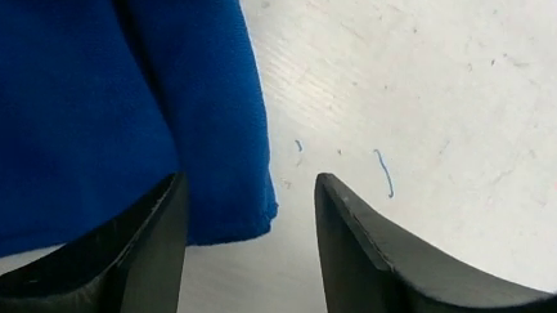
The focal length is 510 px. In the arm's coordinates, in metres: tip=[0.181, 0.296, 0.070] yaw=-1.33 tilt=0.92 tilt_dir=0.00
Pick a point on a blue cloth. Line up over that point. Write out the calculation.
Blue cloth: at (1, 123)
Where the gripper would land: (224, 176)
Error right in the image: about -0.075 m
Error up in the image: about 0.019 m
Image right, in the arm's axes = (cos(yaw), sin(yaw)) = (cos(-1.33), sin(-1.33)) = (0.238, -0.971)
Image up, in the arm's axes = (-sin(yaw), cos(yaw)) = (0.971, 0.238)
Move = error right * image right + error up * image up = -0.075 * (0.238, -0.971) + 0.019 * (0.971, 0.238) = (0.001, 0.077) m
Goal = tip + move = (0.181, 0.296) + (0.001, 0.077) = (0.182, 0.373) m
Distance to move = sqrt(0.001^2 + 0.077^2) = 0.077 m
Lined up before the move (within 0.02 m)? 0.077 >= 0.02, so no
